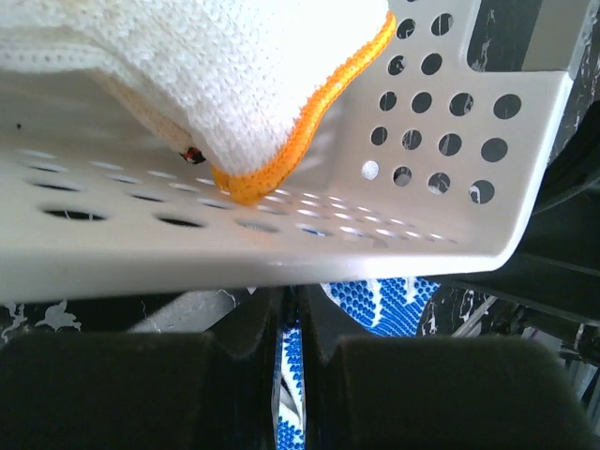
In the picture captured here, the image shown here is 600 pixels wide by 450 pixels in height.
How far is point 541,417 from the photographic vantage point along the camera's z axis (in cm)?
2.9

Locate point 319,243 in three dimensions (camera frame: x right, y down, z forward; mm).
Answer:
(5, 3, 70)

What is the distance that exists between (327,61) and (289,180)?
0.213 feet

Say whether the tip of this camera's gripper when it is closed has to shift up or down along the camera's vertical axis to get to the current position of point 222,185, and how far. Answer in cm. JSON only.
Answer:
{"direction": "up", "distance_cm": 3.0}

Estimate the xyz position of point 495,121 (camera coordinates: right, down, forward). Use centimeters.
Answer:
(7.0, -3.7, 12.6)

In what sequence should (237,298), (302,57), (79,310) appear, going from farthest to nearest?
1. (237,298)
2. (79,310)
3. (302,57)

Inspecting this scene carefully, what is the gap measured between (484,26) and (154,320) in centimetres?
25.4

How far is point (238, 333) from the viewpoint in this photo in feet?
0.263

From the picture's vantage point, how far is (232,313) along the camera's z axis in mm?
95

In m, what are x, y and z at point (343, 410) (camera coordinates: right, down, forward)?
(0.005, 0.018, 0.036)

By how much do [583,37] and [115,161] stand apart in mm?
149

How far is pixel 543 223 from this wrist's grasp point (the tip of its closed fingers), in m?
0.124

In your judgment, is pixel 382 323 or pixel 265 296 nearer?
pixel 265 296

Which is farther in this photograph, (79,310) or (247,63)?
(79,310)

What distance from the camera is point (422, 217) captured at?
0.140m

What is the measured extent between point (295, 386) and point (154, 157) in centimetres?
12.9

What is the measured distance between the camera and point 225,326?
8.5cm

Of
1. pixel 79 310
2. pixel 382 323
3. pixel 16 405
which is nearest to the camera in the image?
pixel 16 405

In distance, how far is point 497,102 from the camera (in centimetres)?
12.5

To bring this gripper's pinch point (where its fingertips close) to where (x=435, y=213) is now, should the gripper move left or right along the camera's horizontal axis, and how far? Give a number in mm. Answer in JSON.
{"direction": "right", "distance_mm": 54}

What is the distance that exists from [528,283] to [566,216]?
0.119 ft

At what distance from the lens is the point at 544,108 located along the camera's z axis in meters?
0.116

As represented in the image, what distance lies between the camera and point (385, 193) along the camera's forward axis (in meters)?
0.153

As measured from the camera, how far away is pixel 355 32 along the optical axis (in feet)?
0.336

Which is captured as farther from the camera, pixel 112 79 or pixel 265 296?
pixel 265 296

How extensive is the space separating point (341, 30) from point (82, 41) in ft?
0.211

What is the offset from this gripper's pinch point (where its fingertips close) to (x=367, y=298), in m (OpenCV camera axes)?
(0.038, 0.016, 0.033)
